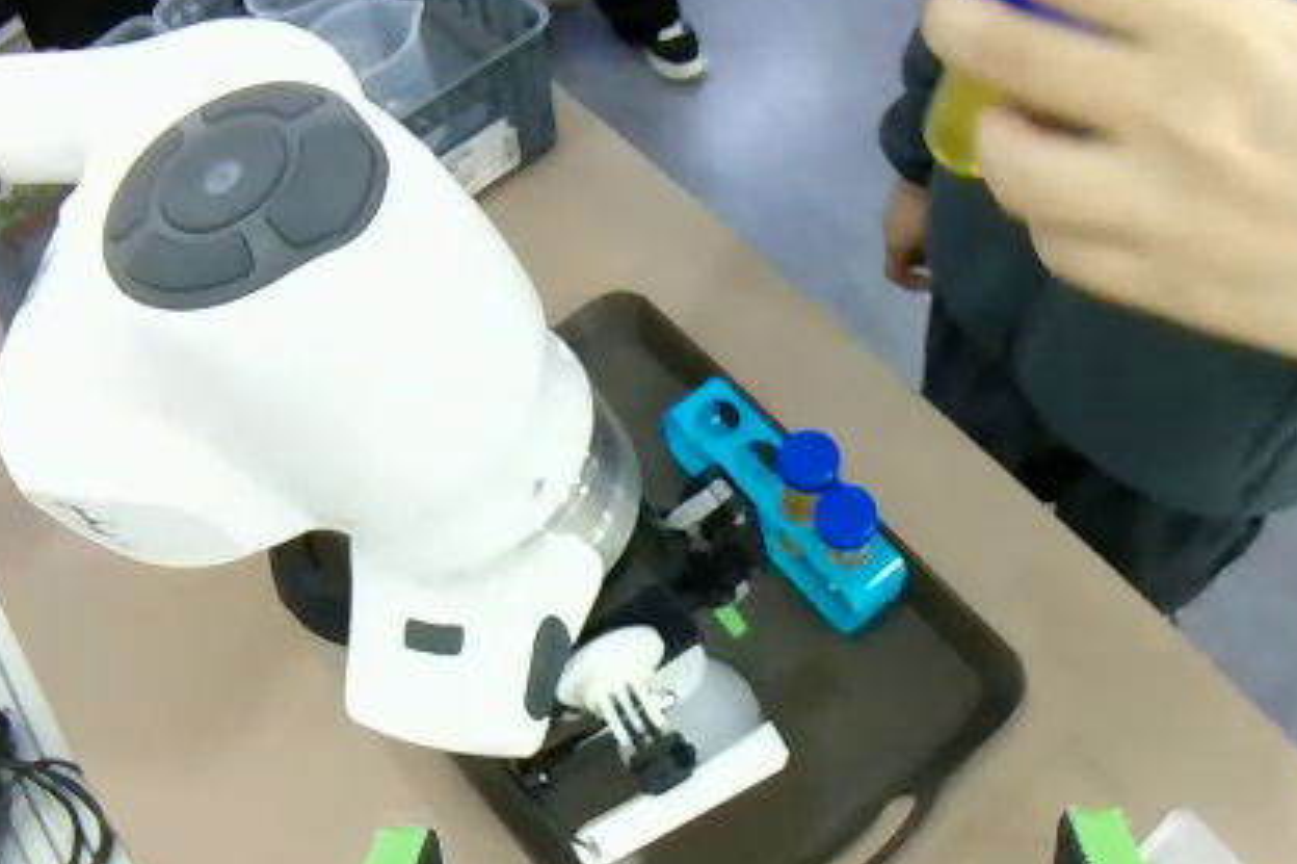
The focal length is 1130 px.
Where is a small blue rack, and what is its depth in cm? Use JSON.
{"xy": [715, 425], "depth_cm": 70.2}
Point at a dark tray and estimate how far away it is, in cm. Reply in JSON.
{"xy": [890, 706], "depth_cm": 66.1}
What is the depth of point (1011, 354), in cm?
74.9
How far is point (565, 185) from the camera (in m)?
0.844
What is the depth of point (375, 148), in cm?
23.7
